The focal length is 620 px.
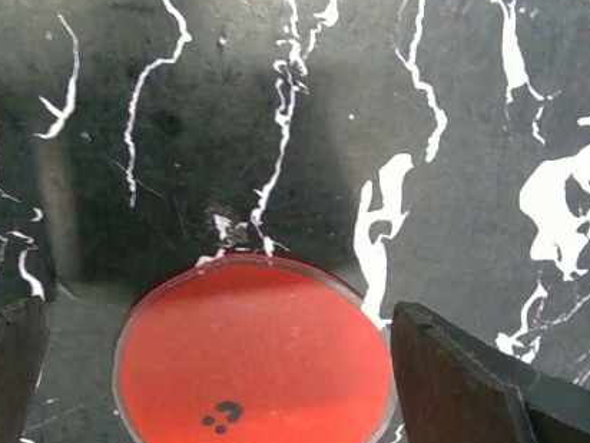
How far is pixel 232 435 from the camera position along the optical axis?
185mm

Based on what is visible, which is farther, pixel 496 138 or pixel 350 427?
pixel 350 427

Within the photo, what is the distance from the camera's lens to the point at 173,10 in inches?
5.27

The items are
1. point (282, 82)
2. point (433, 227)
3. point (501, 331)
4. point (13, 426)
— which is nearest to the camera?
point (13, 426)

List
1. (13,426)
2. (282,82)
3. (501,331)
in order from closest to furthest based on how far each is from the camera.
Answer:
(13,426), (282,82), (501,331)

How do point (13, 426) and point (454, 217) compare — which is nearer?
point (13, 426)

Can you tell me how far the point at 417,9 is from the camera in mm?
146

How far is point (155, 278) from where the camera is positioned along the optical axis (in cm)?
15.9

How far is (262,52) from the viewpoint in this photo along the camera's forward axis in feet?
0.465

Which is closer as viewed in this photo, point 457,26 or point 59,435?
point 457,26

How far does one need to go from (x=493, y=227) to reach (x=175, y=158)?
8.9 cm

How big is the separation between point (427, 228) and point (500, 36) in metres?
0.051

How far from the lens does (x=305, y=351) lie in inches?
7.01

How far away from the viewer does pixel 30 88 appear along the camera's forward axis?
133 mm

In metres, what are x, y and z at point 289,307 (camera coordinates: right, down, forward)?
(-0.002, 0.024, 0.170)

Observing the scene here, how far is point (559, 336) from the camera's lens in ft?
0.646

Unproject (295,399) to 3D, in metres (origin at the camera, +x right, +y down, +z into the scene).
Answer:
(0.000, 0.053, 0.184)

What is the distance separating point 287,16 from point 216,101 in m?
0.024

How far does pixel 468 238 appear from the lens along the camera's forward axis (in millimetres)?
175

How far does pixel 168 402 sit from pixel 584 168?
132 millimetres

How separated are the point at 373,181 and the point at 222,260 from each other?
0.044 m

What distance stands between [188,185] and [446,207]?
0.225 feet

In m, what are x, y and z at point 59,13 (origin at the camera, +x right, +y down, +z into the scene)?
(-0.050, -0.044, 0.129)
